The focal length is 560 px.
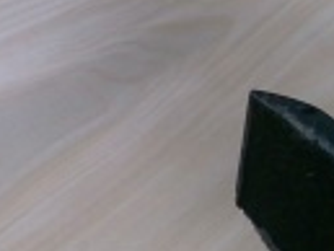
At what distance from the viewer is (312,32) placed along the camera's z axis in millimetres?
421

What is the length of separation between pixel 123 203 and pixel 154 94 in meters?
0.070

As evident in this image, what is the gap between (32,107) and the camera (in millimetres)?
273

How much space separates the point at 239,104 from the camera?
352 millimetres

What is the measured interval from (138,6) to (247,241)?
0.147 meters

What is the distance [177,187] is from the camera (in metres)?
0.301

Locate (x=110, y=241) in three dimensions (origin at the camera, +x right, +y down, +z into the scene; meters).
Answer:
(-0.027, 0.054, 0.266)

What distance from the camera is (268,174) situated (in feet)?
0.310

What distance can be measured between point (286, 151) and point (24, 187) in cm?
18.5

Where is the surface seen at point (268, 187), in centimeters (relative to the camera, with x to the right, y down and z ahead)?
(1.5, 1.0, 9.4)

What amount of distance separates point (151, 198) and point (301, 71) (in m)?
0.160

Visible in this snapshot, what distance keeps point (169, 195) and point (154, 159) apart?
20 millimetres

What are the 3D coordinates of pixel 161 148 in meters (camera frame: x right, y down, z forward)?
(-0.004, 0.012, 0.306)

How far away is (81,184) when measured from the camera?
0.270 metres

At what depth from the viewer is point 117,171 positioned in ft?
0.935

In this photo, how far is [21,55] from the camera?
11.09 inches

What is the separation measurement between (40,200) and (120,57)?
3.96 inches

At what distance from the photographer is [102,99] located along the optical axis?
29.8 centimetres
